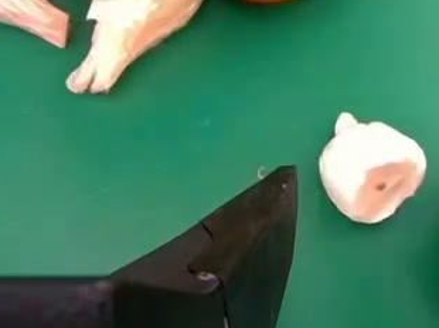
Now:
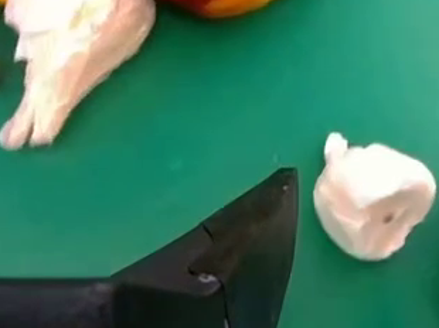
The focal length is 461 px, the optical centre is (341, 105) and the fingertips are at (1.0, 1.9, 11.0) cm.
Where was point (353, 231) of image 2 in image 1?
[349, 193]
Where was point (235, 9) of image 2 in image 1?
out of view
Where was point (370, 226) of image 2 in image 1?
[364, 191]
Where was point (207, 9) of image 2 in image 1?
out of view
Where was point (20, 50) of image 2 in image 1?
[91, 12]
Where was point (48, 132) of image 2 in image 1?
[106, 82]
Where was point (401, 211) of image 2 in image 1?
[393, 181]
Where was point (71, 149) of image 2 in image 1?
[123, 99]
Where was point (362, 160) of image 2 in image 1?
[364, 134]
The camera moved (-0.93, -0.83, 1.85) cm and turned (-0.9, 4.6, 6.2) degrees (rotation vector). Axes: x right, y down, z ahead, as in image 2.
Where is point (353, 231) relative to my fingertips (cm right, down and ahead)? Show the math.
Same point in image 1: (349, 193)
Lens distortion: small
Corrected for the turn = (349, 193) rotated by (0.9, -4.6, -6.2) degrees = (321, 186)
Disparity in y = 186 - 231 = -45 px
Pixels from centre = 186 - 105 = 81 px
Depth = (focal length · move down - pixels from centre · move ahead) / disparity = (461 · (-0.83) - 81 · 1.85) / (-45) = (-382.63 - 149.85) / (-45) = -532.48 / (-45) = 11.8 cm
Right of the camera = (x - centre x) · depth / focal length = (353 - 341) · 11.8 / 461 = 0.3 cm
Down from the camera = (y - centre y) · depth / focal length = (231 - 105) · 11.8 / 461 = 3.2 cm
Offset = (right, down, depth) - fingertips = (0.3, 3.2, 11.8) - (1.0, 1.9, 11.0) = (-0.7, 1.3, 0.8) cm
If I closed now, would that point be between the fingertips? maybe
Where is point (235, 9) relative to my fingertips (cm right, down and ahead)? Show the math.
Same point in image 1: out of view, so can't triangulate
Estimated depth ≈ 15.3 cm
Right of the camera = (x - centre x) · depth / focal length = (235 - 341) · 15.3 / 461 = -3.5 cm
Down from the camera = (y - centre y) · depth / focal length = (9 - 105) · 15.3 / 461 = -3.2 cm
Offset = (right, down, depth) - fingertips = (-3.5, -3.2, 15.3) - (1.0, 1.9, 11.0) = (-4.5, -5.1, 4.3) cm
If I closed now, would that point be between the fingertips? no
